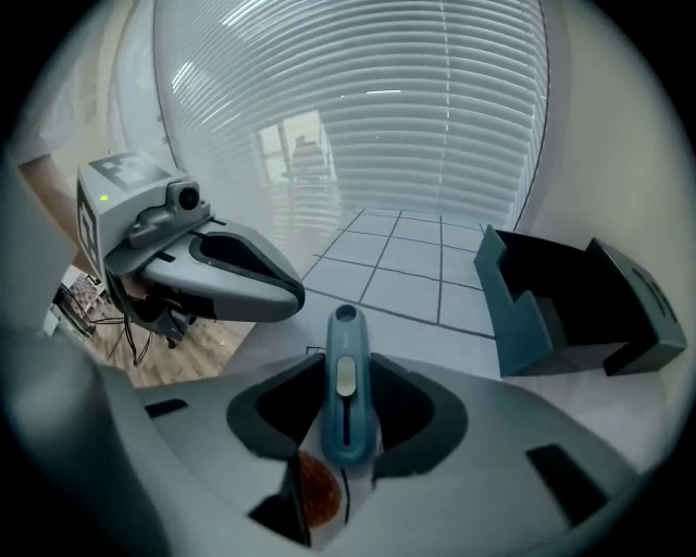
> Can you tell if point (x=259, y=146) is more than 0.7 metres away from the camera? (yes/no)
No
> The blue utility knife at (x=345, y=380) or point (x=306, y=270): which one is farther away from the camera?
Point (x=306, y=270)
